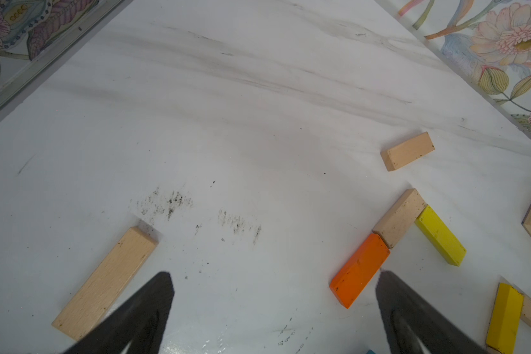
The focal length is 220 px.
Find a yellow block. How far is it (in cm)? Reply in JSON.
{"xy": [428, 222], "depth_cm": 30.3}
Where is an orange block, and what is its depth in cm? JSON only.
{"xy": [350, 282], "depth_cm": 25.6}
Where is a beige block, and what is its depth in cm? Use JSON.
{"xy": [81, 315], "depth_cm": 18.2}
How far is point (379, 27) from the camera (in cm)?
36.8
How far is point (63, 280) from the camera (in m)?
0.195
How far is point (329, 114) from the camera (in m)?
0.308
